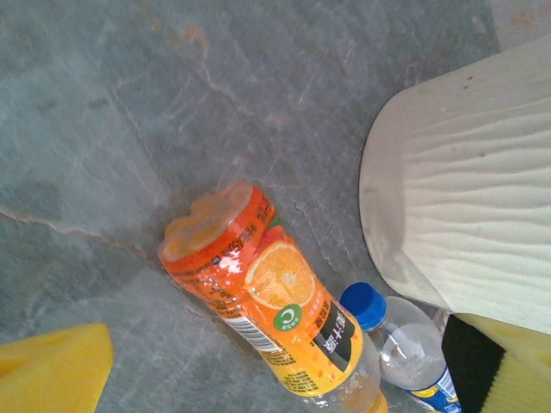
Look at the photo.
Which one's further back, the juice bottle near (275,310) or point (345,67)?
point (345,67)

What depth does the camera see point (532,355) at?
around 6.7 centimeters

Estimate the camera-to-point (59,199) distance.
around 16.7 centimeters

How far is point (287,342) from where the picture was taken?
around 18.1 centimeters

